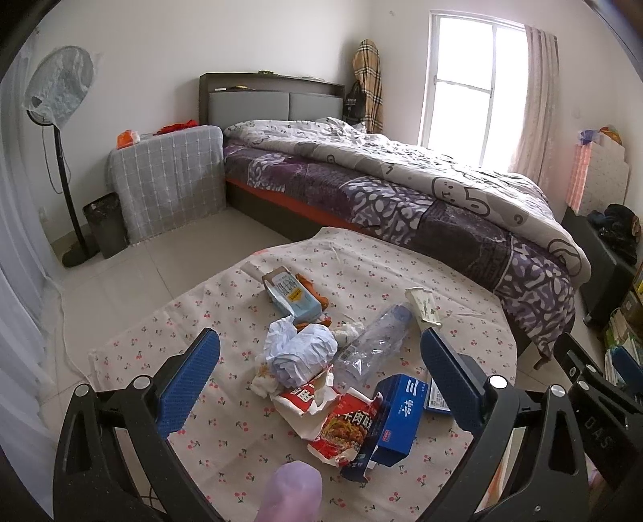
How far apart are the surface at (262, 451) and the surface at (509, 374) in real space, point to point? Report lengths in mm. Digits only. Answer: 411
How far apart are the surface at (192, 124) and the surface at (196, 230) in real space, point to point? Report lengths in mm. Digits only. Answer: 749
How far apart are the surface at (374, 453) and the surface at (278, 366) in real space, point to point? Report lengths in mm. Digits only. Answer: 159
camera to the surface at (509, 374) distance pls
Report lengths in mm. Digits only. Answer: 309
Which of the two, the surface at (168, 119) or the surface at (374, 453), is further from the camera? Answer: surface at (168, 119)
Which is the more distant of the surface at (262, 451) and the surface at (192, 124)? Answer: surface at (192, 124)
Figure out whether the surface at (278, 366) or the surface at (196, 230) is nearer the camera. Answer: surface at (278, 366)
